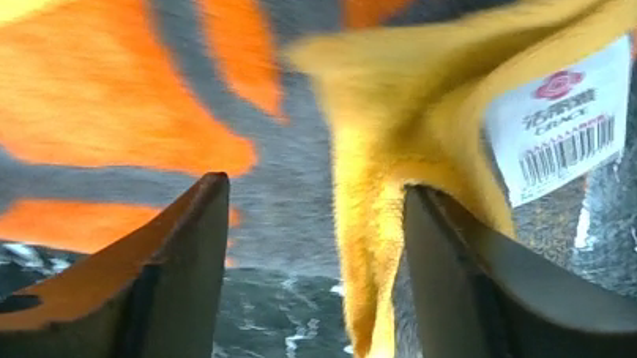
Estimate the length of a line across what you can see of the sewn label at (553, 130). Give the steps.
Real span ≈ 3.1 cm
Edges: (496, 158), (628, 94)
Span in pixels = √((628 − 496)² + (158 − 94)²) = 147 px
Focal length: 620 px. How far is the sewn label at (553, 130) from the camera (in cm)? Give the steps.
Depth = focal length × real span ÷ span in pixels = 620 × 3.1 ÷ 147 = 13.1 cm
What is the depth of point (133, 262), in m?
0.092
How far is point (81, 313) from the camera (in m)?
0.069
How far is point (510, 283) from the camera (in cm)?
8.3
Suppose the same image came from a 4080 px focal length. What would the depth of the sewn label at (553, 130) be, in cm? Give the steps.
Depth = focal length × real span ÷ span in pixels = 4080 × 3.1 ÷ 147 = 86.0 cm
